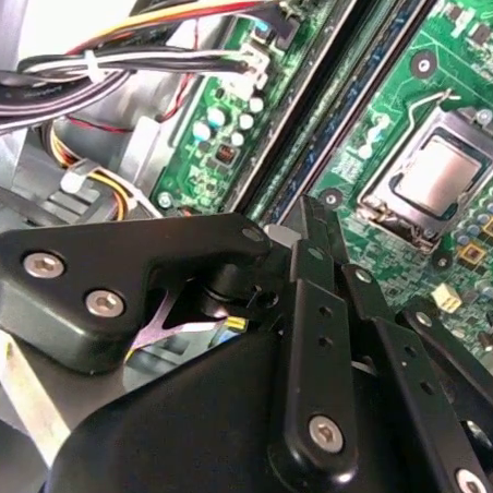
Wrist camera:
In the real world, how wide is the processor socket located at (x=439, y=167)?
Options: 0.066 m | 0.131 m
0.066 m
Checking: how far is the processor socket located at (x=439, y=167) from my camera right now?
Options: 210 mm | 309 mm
210 mm
